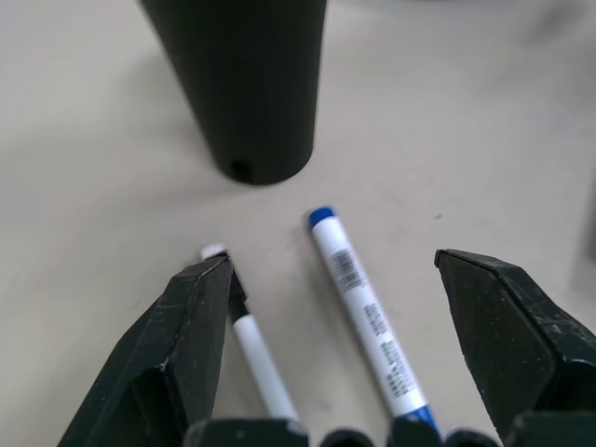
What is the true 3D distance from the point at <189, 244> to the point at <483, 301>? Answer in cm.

15 centimetres

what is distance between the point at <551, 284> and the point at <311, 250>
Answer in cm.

12 centimetres

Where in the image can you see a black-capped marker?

<245, 331>

